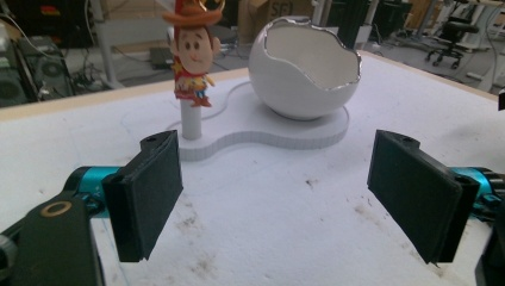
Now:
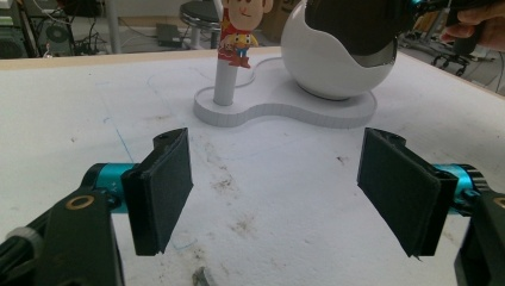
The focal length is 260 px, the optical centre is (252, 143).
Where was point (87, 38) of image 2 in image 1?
[82, 69]
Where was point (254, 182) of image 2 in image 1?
[218, 217]
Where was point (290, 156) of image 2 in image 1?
[257, 185]
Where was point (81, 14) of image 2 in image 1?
[75, 46]
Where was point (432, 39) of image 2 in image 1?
[424, 35]
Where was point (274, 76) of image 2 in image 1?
[247, 102]
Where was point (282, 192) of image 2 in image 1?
[247, 225]
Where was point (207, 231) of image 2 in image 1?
[167, 275]
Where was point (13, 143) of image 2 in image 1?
out of view
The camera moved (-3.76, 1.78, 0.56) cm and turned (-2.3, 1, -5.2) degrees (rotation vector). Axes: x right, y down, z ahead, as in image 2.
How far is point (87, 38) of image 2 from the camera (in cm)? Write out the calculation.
Match in image 1: (82, 69)
Lens distortion: small
Corrected for the turn = (82, 69) rotated by (2.3, -1, 5.2) degrees = (81, 41)
Disparity in x = 81 - 87 = -6 px, too small to triangulate
Estimated depth ≈ 171.4 cm
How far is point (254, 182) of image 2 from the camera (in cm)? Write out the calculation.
Match in image 1: (218, 217)
Lens distortion: small
Corrected for the turn = (218, 217) rotated by (2.3, -1, 5.2) degrees = (208, 202)
Disparity in x = 208 - 254 = -46 px
Pixels from centre = 208 - 252 = -44 px
Depth = (focal length × move right - pixels from centre × move ahead) / disparity = (260 × (-3.76) - (-44) × 0.56) / (-46) = (-977.6 - (-24.64)) / (-46) = -952.96 / (-46) = 20.7 cm
